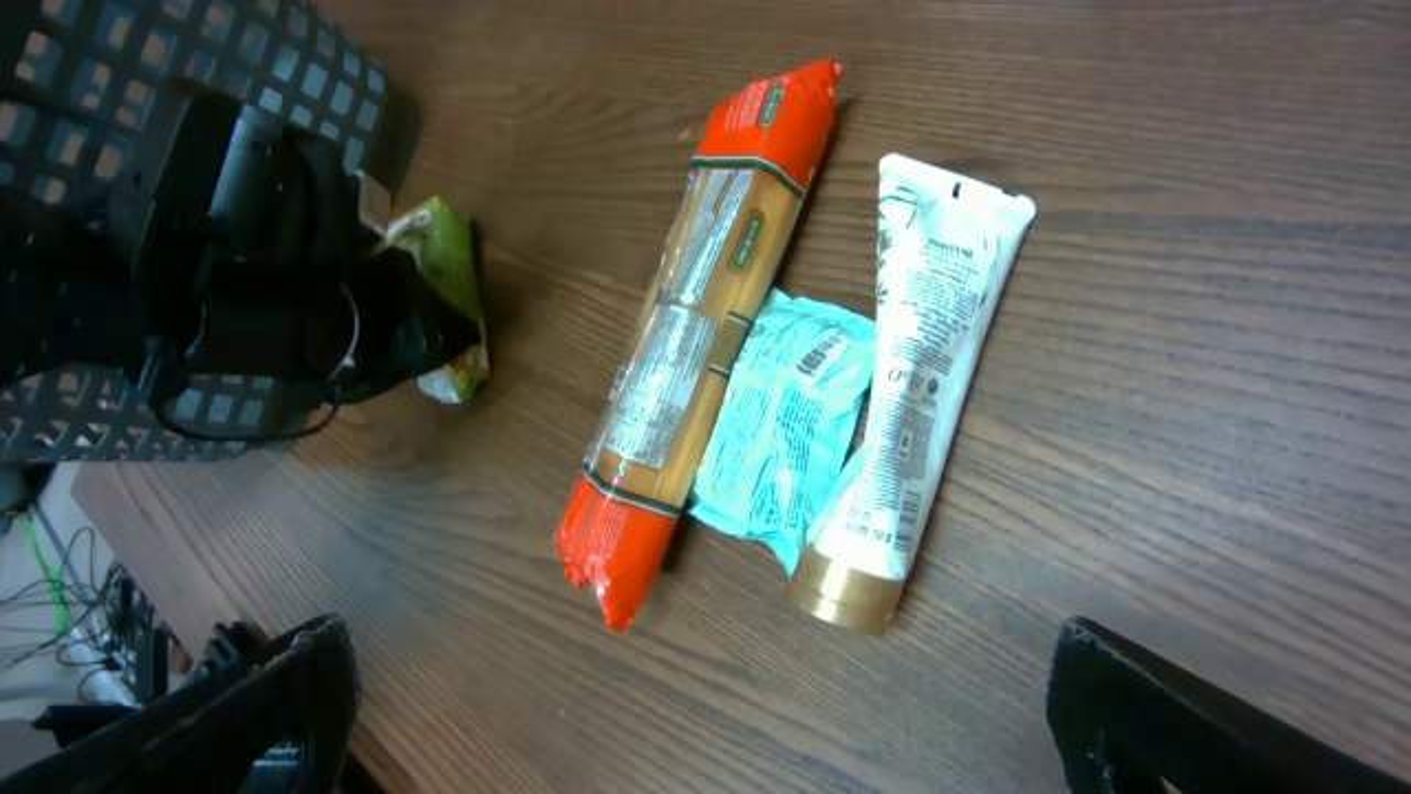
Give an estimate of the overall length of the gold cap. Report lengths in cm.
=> 4.5 cm
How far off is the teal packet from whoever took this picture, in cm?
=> 34.8 cm
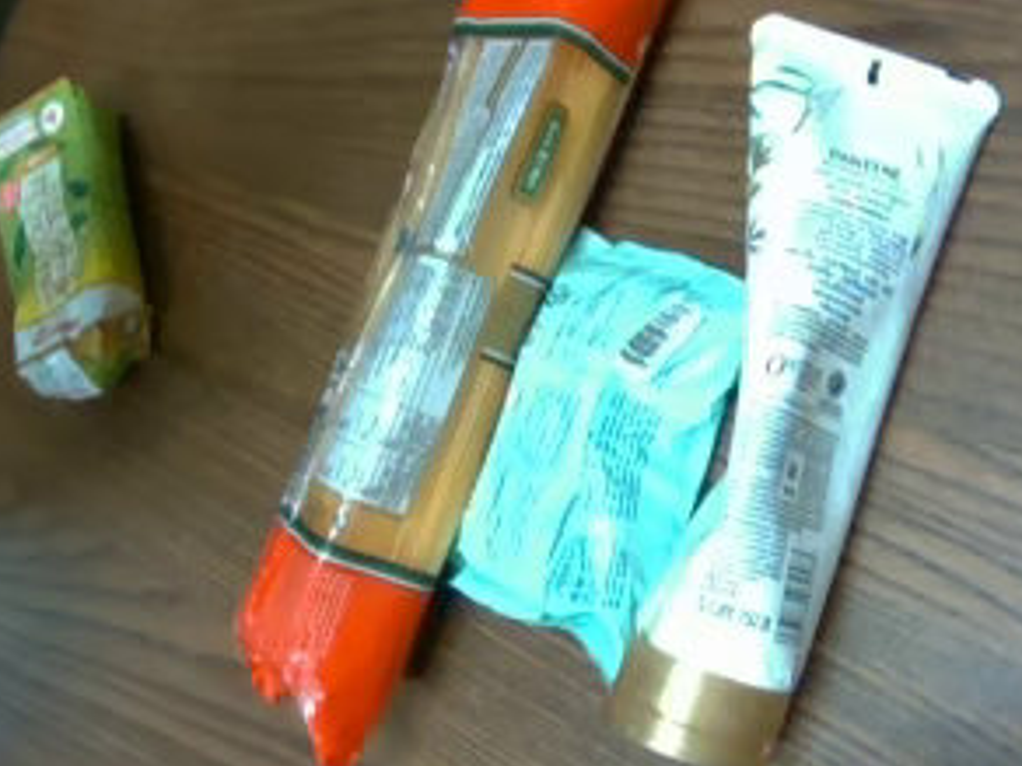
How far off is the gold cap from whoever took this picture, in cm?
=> 30.3 cm
